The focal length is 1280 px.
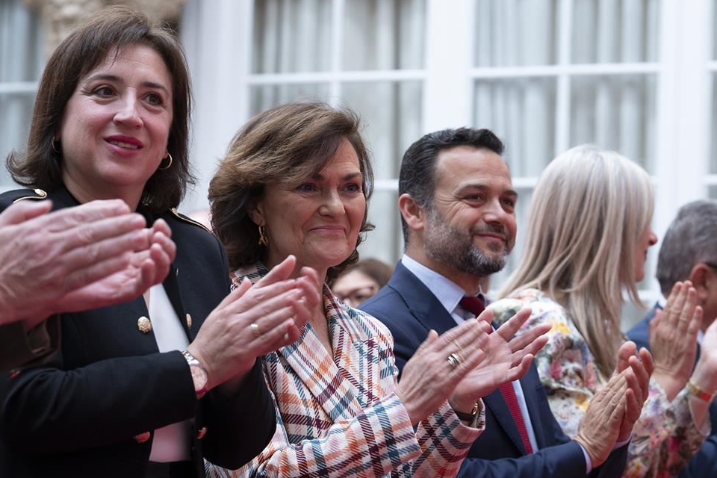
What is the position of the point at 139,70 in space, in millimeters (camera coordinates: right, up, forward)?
(-488, 375, 2846)

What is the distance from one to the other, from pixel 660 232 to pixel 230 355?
4722mm

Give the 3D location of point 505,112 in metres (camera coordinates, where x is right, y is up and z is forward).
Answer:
(0.83, 0.71, 7.20)

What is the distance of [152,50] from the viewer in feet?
9.51

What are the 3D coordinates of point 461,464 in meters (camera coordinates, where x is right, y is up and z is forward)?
(0.27, -0.59, 3.34)

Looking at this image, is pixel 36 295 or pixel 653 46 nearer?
pixel 36 295

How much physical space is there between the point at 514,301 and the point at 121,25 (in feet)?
5.70

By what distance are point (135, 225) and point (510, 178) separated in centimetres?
237

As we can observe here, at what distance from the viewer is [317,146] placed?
3305mm

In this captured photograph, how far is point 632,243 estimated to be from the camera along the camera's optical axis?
4.44 m

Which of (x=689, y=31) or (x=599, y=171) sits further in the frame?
(x=689, y=31)

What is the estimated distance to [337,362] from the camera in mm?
3157

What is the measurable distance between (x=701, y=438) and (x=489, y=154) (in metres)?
1.18

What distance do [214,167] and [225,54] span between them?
2.16 feet

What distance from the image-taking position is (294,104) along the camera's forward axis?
11.3ft

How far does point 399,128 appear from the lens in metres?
7.32

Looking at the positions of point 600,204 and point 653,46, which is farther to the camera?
point 653,46

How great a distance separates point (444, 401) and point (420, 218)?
1250mm

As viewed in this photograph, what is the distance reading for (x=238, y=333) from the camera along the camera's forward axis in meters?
2.44

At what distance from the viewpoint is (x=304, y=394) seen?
9.81 feet

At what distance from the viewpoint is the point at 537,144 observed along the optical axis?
7134 millimetres

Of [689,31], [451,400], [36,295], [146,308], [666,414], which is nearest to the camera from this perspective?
[36,295]

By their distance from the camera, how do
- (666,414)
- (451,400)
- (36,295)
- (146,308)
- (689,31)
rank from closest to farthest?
(36,295)
(146,308)
(451,400)
(666,414)
(689,31)
